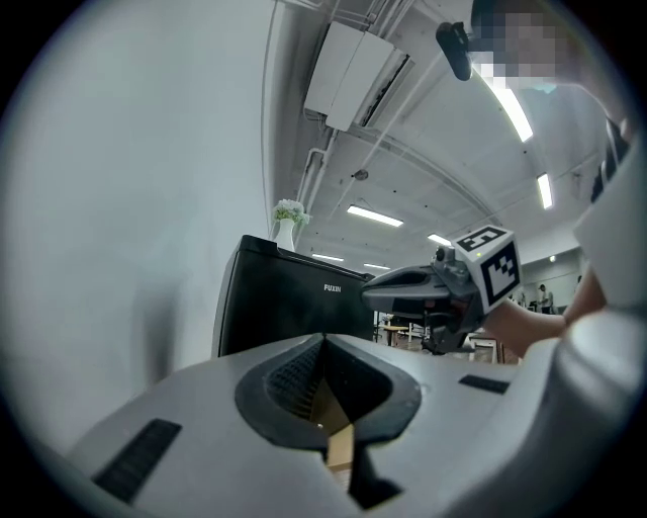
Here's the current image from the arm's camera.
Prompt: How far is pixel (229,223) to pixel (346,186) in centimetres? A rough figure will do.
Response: 296 centimetres

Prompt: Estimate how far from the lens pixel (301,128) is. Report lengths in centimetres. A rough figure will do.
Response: 187 centimetres

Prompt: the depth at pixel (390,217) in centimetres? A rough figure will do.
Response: 287 centimetres

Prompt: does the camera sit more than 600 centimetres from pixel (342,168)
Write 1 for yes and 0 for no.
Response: 0

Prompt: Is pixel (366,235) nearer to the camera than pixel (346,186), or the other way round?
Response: pixel (346,186)

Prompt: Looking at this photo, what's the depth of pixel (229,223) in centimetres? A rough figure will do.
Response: 77 centimetres

